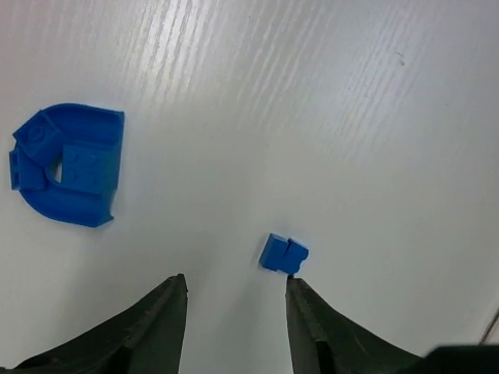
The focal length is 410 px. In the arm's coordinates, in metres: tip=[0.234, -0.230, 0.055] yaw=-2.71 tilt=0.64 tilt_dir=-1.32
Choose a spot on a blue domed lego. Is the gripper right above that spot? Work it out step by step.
Blue domed lego: pixel (75, 136)
Spot straight below the gripper: (224, 248)
Gap right in the image: about -0.061 m
Gap up in the image: about 0.054 m
Image right, in the arm's axes = (cos(yaw), sin(yaw)) = (cos(-2.71), sin(-2.71)) = (-0.908, -0.418)
Image up, in the arm's axes = (-sin(yaw), cos(yaw)) = (0.418, -0.908)
Move = gap right * image right + gap up * image up = -0.061 * (-0.908, -0.418) + 0.054 * (0.418, -0.908) = (0.078, -0.024) m
New position = tip + move = (0.234, -0.230) + (0.078, -0.024) = (0.312, -0.254) m
Length of the move = sqrt(0.078^2 + (-0.024)^2) = 0.082 m
Lined up (within 0.02 m)? 0.082 >= 0.02, so no
